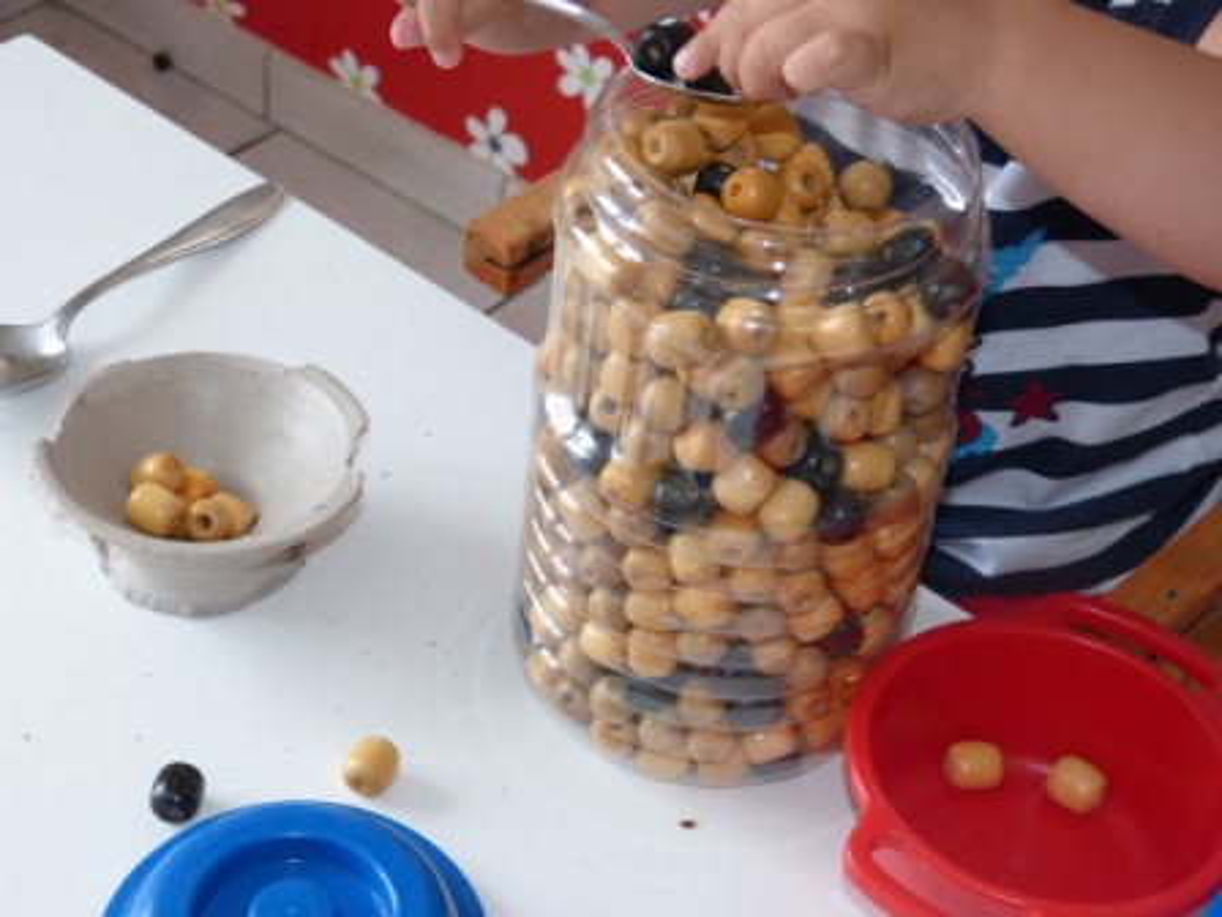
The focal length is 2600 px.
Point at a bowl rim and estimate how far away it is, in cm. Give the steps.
Pixel: (208, 549)
Endpoints: (36, 476), (355, 459)
Span in the image = sqrt((355 - 36)**2 + (476 - 459)**2) = 319 px
Real span ~ 10.3 cm
Distance = focal length * real span / span in the image = 2600 * 10.3 / 319 = 83.9 cm
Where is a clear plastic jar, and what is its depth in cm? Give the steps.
Pixel: (740, 424)
Endpoints: (669, 779), (806, 102)
Span in the image = sqrt((806 - 669)**2 + (779 - 102)**2) = 691 px
Real span ~ 21.7 cm
Distance = focal length * real span / span in the image = 2600 * 21.7 / 691 = 81.6 cm
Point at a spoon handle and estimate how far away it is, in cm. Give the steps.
Pixel: (184, 244)
Endpoints: (55, 315), (282, 189)
Span in the image = sqrt((282 - 55)**2 + (315 - 189)**2) = 260 px
Real span ~ 10.0 cm
Distance = focal length * real span / span in the image = 2600 * 10.0 / 260 = 100.0 cm
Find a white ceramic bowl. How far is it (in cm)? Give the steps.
Pixel: (216, 438)
Endpoints: (39, 478), (353, 462)
Span in the image = sqrt((353 - 39)**2 + (478 - 462)**2) = 314 px
Real span ~ 10.7 cm
Distance = focal length * real span / span in the image = 2600 * 10.7 / 314 = 88.6 cm
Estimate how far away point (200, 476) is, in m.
0.882
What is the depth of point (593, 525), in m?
0.828
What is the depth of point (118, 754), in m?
0.819
